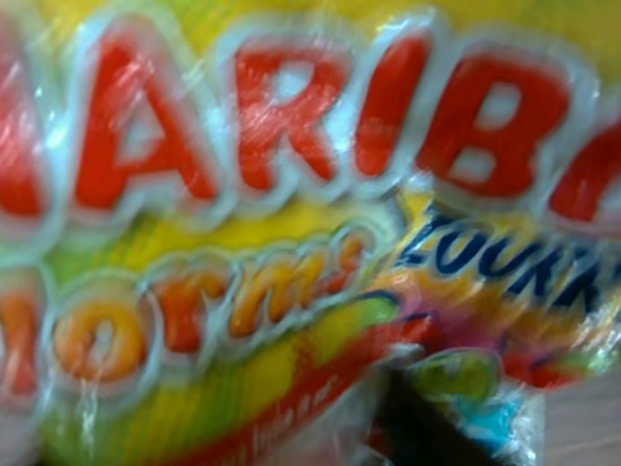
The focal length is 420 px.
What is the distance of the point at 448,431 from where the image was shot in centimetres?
6.7

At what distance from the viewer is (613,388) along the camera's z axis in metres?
0.15

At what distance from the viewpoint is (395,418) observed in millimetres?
77

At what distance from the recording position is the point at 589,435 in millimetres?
156

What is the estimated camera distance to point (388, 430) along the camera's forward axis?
0.255ft

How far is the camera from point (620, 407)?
0.504 ft

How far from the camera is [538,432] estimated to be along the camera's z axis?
0.478 ft

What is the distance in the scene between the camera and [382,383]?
0.07 m

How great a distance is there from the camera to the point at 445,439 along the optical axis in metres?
0.07
